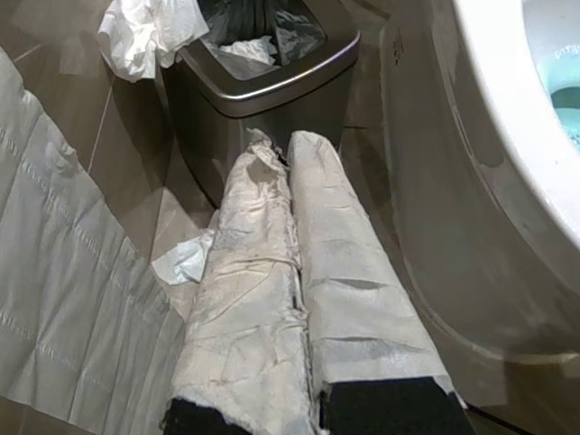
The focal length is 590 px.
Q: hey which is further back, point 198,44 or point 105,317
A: Point 198,44.
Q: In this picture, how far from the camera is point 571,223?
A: 38.0 cm.
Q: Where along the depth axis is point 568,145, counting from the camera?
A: 40.8 cm.
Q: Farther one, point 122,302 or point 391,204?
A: Point 391,204.
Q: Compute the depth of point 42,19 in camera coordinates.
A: 42.6 cm.
